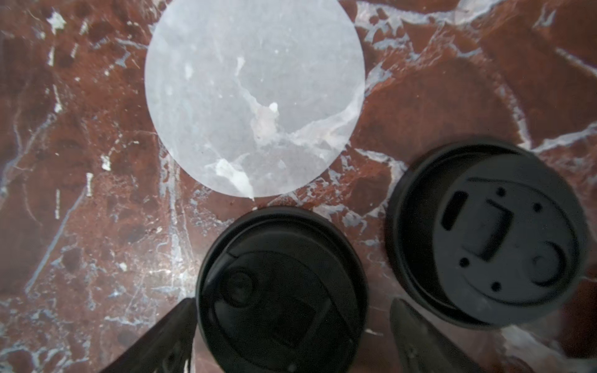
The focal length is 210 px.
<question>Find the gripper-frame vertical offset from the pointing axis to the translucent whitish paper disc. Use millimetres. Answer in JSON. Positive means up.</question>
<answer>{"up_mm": 78}</answer>
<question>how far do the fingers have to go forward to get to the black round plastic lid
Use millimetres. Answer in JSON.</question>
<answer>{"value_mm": 7}</answer>
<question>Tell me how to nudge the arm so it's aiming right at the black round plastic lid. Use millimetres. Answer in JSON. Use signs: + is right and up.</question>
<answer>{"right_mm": -6, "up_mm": 5}</answer>
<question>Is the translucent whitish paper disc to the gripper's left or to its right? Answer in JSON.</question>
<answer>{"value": "left"}</answer>
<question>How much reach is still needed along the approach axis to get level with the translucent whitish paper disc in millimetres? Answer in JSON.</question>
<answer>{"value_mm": 62}</answer>
